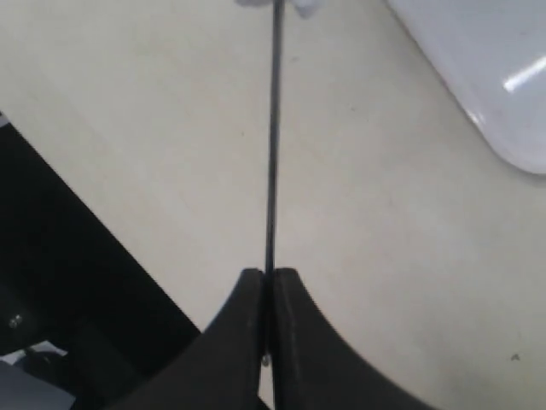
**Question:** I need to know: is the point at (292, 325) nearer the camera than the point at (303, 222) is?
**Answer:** yes

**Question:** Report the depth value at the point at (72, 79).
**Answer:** 24.6 cm

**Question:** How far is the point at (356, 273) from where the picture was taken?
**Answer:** 24.0 cm

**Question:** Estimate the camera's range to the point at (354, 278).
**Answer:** 24.1 cm

